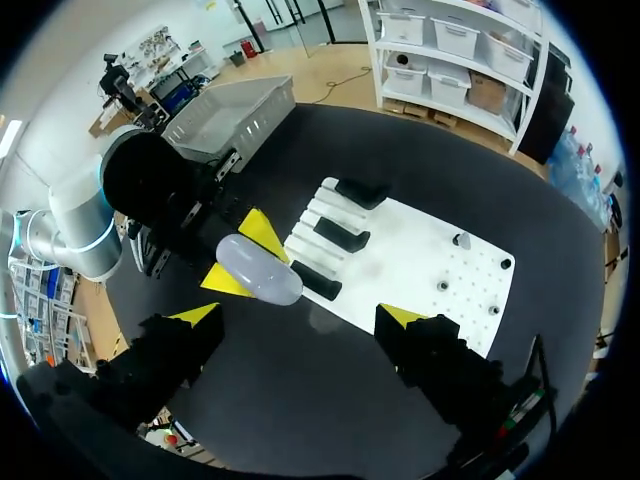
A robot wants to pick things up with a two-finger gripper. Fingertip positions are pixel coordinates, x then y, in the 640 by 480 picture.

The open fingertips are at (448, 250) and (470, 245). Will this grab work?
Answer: Yes

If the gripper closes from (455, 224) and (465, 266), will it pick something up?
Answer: Yes

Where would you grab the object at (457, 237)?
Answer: [[441, 247], [473, 239]]

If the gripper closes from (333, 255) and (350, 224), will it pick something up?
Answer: Yes

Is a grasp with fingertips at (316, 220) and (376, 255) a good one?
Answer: Yes

